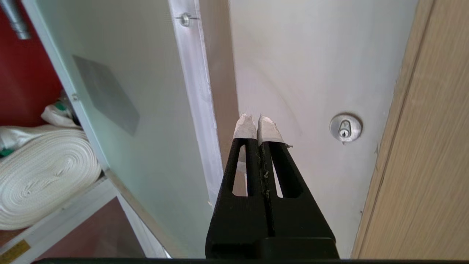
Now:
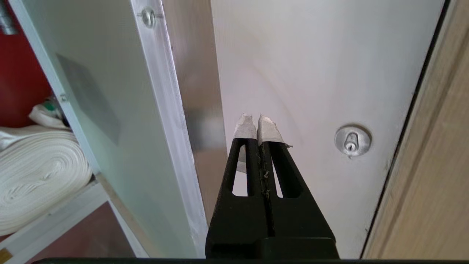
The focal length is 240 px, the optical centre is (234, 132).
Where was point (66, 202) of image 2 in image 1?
[78, 197]
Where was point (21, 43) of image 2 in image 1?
[35, 47]
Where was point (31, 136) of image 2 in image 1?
[44, 134]
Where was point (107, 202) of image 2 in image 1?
[116, 197]
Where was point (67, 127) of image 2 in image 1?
[78, 125]
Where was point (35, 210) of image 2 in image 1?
[50, 204]
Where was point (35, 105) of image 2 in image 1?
[47, 106]
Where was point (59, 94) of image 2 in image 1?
[71, 94]
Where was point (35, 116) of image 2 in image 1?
[47, 116]
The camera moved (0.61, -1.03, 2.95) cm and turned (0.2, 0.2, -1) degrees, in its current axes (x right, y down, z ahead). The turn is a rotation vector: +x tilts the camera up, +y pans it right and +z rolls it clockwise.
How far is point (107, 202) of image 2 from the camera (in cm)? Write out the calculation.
Same point in image 1: (116, 197)
Lens distortion: small
Without the rotation = (116, 197) rotated by (-0.2, -0.2, 1) degrees = (114, 196)
Parallax in x = 114 - 107 = 7 px, too small to triangulate
Estimated depth ~ 72.5 cm
